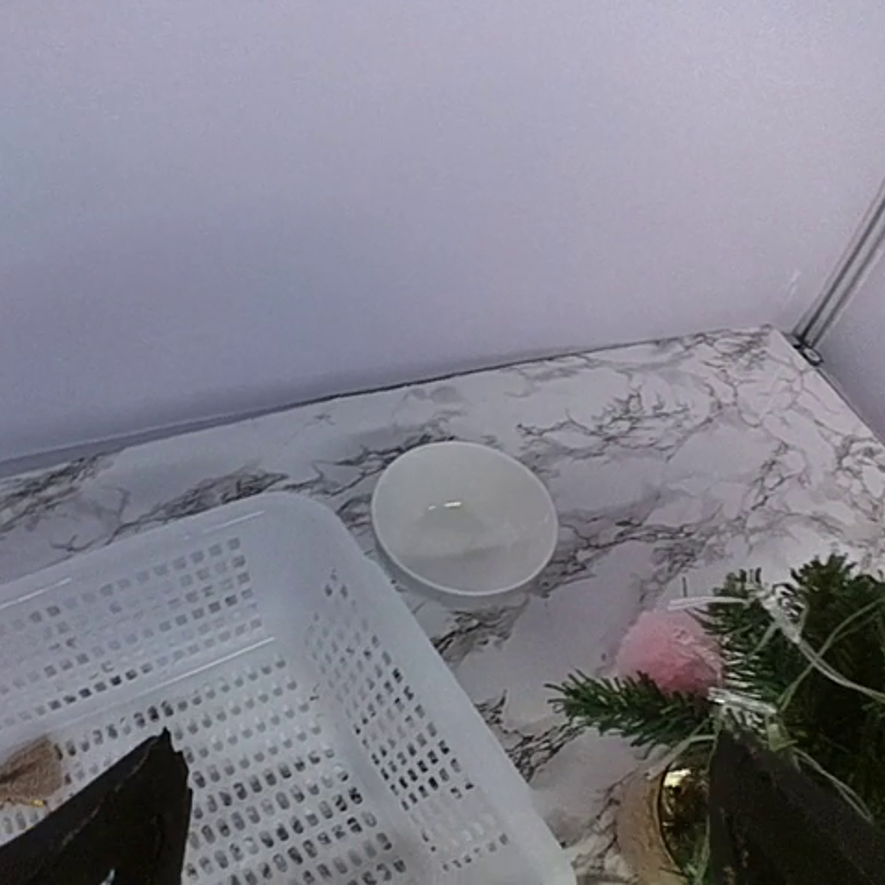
(1) Were the burlap bow dragged directly toward the gripper, would it drift left or right in this view?
Solution: Right.
(2) To approach the burlap bow from its side facing away from the gripper, should you come in from the right or left, in the camera's view?
Solution: Left.
